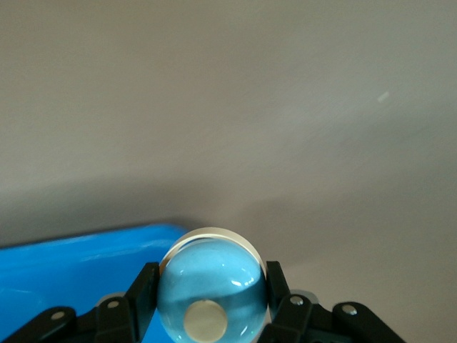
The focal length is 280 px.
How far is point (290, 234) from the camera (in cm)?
25.3
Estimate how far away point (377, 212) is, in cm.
25.8
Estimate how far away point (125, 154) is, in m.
0.241
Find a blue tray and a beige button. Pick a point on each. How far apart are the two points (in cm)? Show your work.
Blue tray: at (68, 271), depth ≈ 23.8 cm
Beige button: at (205, 318), depth ≈ 12.3 cm
Difference in the image plane ≈ 13.1 cm
Depth difference = 23.8 - 12.3 = 11.5 cm
Distance = √(difference in the image plane² + depth difference²) = √(13.1² + 11.5²) = 17.4 cm
